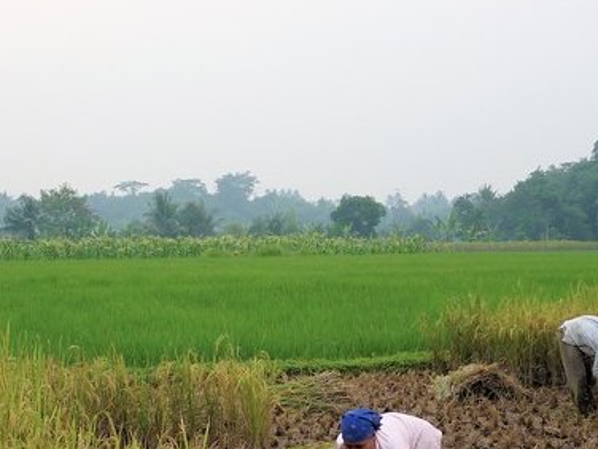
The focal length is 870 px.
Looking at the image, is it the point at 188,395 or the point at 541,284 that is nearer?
the point at 188,395

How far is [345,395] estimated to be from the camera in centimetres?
590

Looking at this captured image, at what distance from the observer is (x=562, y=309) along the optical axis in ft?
24.0

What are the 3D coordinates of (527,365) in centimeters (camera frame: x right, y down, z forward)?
(179, 111, 692)

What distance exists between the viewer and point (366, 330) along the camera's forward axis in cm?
902

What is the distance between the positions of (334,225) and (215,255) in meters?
24.3

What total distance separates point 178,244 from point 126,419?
31.8 m

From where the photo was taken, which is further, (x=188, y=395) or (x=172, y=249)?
(x=172, y=249)

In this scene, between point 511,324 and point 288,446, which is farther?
point 511,324

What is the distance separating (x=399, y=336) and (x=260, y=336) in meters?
1.41

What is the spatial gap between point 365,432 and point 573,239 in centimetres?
5896

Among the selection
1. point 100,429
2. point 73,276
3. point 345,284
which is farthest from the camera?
point 73,276

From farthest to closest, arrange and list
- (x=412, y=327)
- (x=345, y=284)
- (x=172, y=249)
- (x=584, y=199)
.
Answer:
(x=584, y=199), (x=172, y=249), (x=345, y=284), (x=412, y=327)

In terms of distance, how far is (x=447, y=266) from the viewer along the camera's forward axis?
2134 cm

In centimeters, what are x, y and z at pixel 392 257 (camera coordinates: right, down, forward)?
(323, 117, 3073)

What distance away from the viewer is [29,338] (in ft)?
26.9

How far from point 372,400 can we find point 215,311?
4.47 metres

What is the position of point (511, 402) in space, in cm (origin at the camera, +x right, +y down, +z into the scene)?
(149, 125, 617)

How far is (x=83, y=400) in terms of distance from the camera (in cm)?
471

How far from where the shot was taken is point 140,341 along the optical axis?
793 cm

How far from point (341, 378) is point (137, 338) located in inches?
87.9

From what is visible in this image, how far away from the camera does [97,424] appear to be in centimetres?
456

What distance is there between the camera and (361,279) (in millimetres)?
15983
